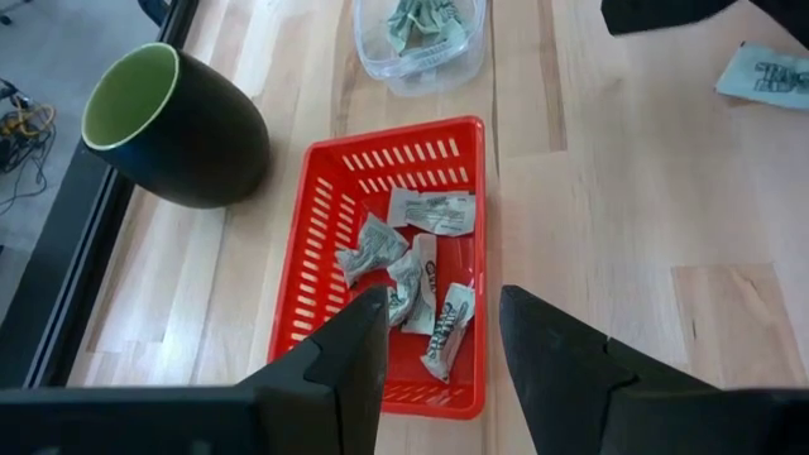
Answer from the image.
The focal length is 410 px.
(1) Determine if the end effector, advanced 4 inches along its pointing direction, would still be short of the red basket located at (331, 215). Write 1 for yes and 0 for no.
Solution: 1
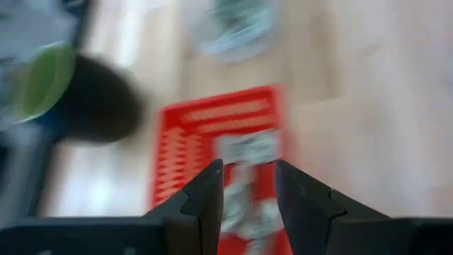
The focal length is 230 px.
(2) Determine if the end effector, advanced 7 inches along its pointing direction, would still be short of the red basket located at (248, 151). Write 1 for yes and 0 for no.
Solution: 0
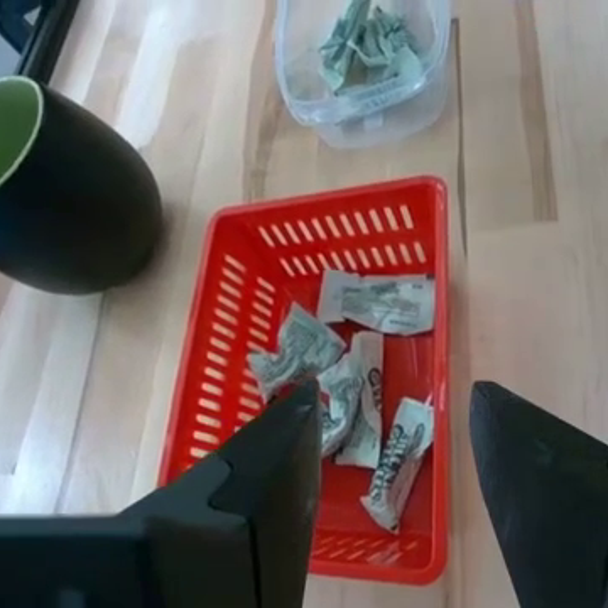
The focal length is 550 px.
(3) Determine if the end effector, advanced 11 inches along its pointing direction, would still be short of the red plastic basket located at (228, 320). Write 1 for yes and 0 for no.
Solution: 0
